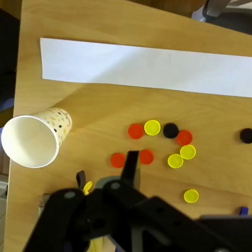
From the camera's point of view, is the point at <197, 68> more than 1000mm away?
No.

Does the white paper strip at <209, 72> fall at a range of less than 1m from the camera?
Yes.

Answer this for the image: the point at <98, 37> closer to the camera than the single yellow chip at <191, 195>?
Yes.

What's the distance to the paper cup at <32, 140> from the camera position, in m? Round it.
0.48m.

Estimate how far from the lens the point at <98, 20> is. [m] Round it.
0.46m.

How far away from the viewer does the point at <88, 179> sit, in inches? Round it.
23in.

